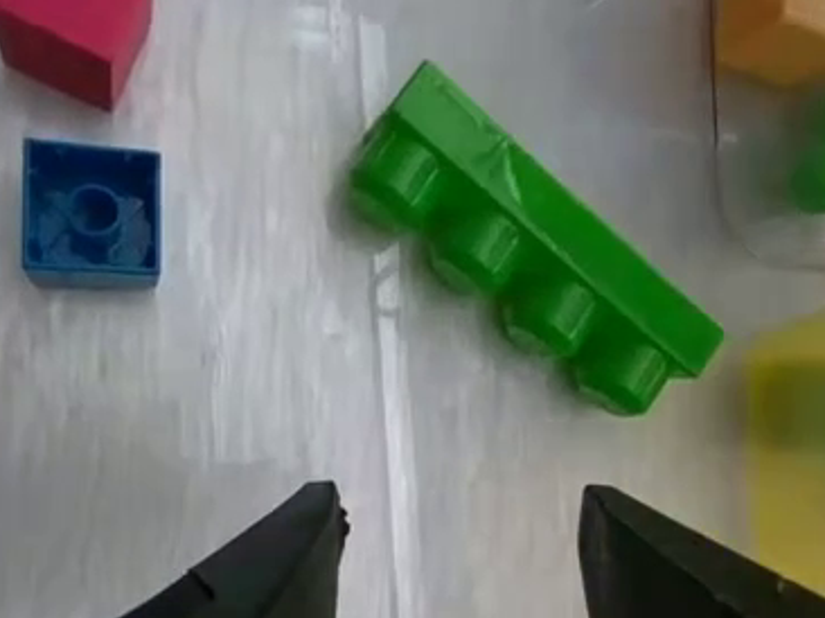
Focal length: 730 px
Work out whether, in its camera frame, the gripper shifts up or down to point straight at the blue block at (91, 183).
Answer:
up
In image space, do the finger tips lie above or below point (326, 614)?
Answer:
above
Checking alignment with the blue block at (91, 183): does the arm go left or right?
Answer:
left
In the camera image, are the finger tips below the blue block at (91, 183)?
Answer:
yes
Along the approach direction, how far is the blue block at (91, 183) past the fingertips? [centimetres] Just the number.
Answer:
9.2
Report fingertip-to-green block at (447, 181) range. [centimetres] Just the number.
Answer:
12.9
